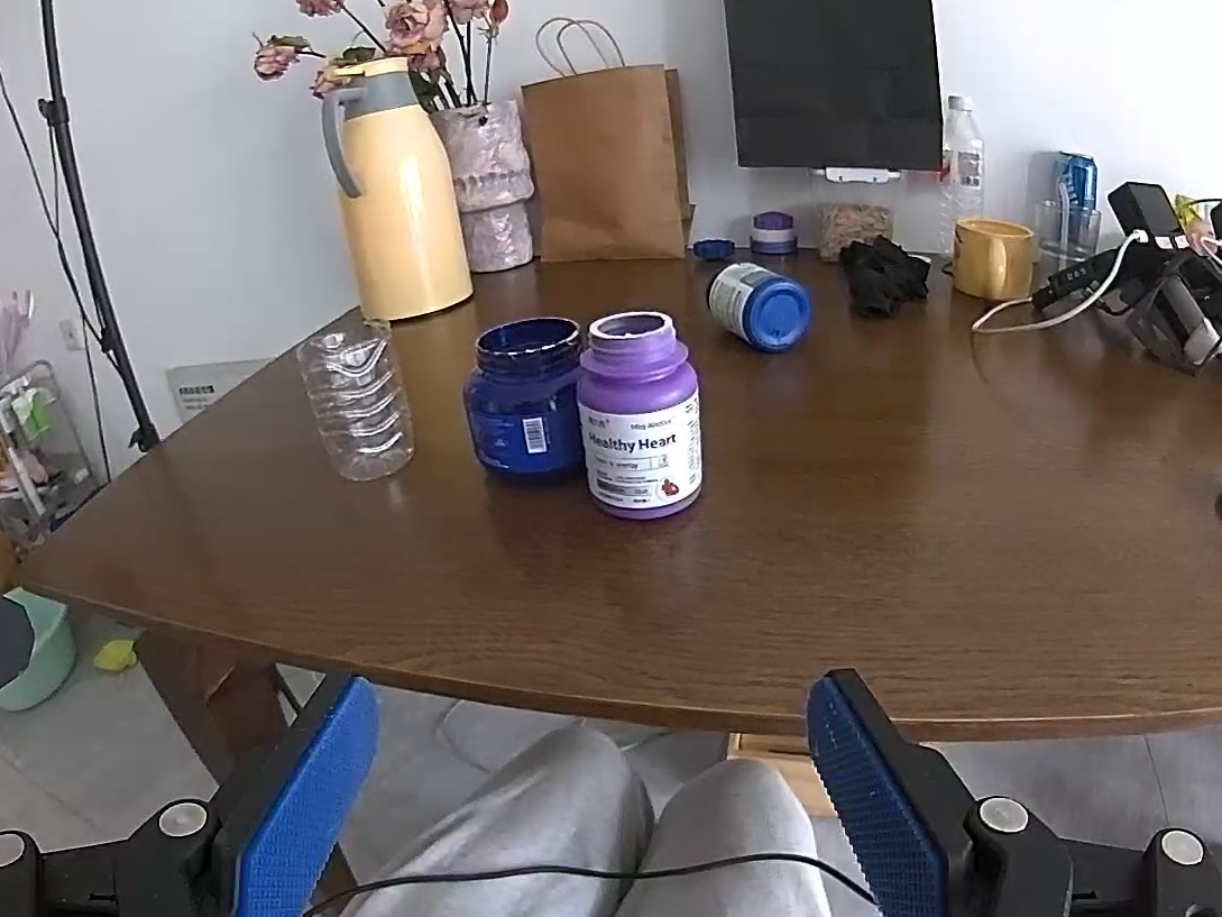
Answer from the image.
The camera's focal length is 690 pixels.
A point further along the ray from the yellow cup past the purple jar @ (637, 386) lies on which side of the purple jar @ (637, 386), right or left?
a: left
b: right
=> a
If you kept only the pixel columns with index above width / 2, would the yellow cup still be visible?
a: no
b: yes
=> b
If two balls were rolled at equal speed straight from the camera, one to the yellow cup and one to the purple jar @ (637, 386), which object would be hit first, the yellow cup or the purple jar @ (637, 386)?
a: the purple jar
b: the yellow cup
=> a
